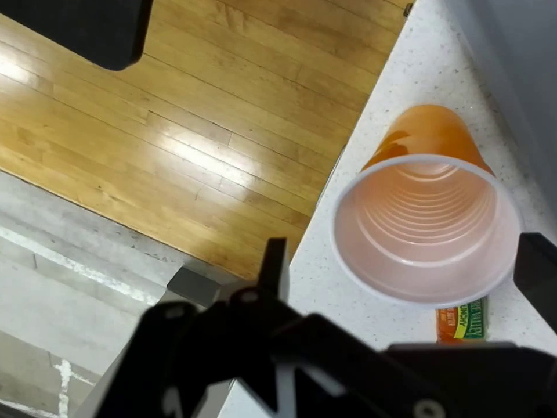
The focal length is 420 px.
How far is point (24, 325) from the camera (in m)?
2.167
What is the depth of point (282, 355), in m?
0.091
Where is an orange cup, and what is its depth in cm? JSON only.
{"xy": [428, 225], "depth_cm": 26.8}
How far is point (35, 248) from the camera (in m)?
1.822
